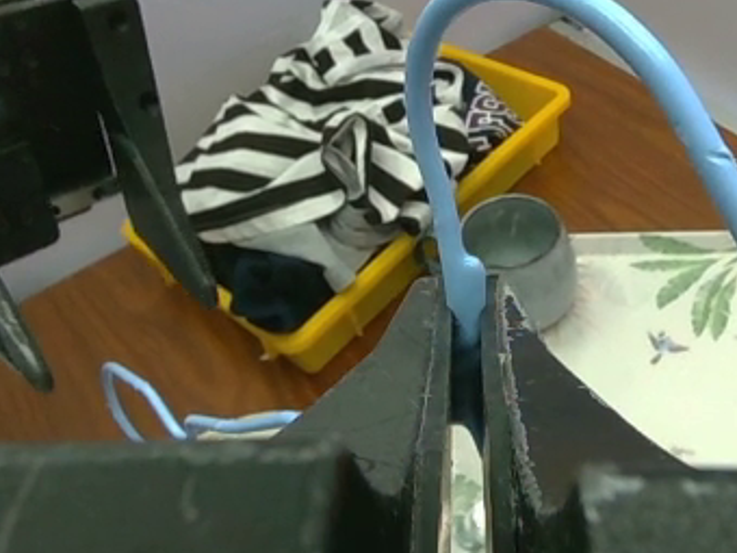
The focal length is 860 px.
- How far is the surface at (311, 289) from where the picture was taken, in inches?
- about 26.6 inches
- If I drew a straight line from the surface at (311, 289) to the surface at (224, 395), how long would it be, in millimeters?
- about 120 millimeters
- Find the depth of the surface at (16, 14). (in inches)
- about 12.0 inches
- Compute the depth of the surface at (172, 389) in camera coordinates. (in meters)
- about 0.740 meters
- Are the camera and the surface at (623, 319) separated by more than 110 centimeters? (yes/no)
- no
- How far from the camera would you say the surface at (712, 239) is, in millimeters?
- about 697 millimeters
